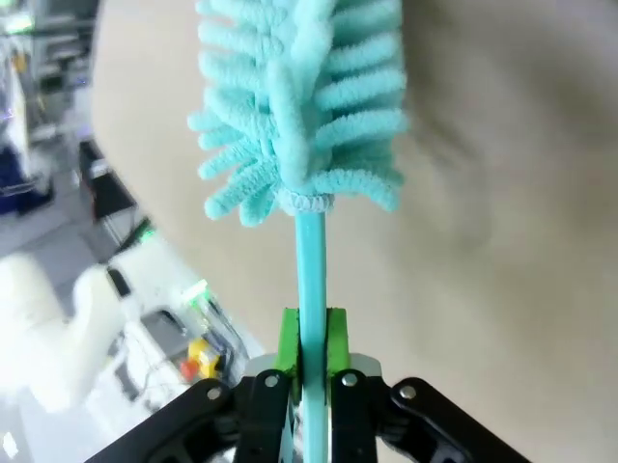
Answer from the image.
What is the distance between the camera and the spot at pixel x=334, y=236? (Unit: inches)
Approximately 10.0 inches
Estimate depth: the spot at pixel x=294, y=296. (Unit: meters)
Approximately 0.307 meters
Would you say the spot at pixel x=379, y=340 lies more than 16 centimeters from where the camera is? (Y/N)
Y
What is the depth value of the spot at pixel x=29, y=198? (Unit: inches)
Approximately 76.3 inches
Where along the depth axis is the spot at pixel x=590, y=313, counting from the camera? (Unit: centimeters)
Approximately 15.3 centimeters
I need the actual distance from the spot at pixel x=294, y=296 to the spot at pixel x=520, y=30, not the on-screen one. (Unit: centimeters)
Approximately 26.4 centimeters
